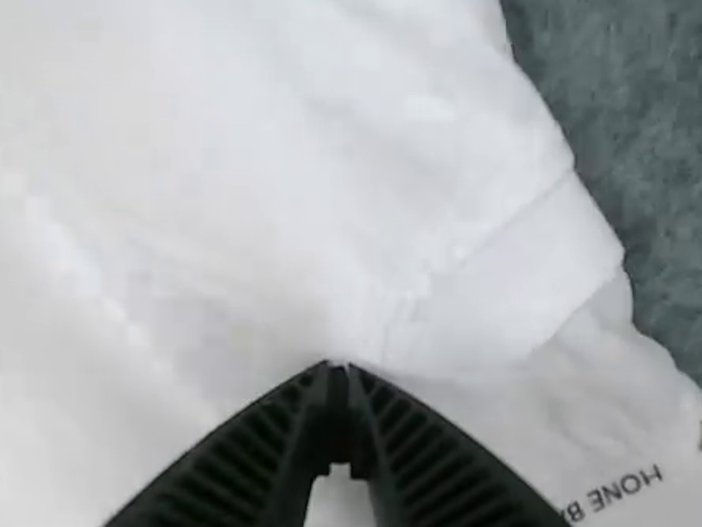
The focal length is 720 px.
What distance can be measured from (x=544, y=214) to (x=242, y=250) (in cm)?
5.2

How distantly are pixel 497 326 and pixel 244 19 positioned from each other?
65 millimetres

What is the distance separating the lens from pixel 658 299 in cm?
13.0

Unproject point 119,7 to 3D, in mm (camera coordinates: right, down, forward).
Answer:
(-35, -39, 113)

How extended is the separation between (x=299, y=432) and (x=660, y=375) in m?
0.07

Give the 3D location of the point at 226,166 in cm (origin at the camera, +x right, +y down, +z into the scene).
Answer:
(-2.0, -1.6, 12.0)

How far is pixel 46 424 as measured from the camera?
135 mm

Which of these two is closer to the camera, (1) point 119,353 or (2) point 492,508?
(2) point 492,508

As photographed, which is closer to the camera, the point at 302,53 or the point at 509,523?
the point at 509,523

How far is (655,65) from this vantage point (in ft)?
0.38

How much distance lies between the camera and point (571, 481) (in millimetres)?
131

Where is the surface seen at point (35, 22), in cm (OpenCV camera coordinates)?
(-4.8, -3.6, 11.4)

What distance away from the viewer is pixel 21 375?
13.2 cm

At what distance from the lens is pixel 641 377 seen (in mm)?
128

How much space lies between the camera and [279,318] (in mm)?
127

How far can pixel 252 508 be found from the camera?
0.10 m

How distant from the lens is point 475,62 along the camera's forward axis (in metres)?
0.12

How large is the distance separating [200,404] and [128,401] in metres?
0.01

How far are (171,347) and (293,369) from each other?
22 millimetres

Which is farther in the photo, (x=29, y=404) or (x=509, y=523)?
(x=29, y=404)

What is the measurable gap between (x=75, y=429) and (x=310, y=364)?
0.04 m
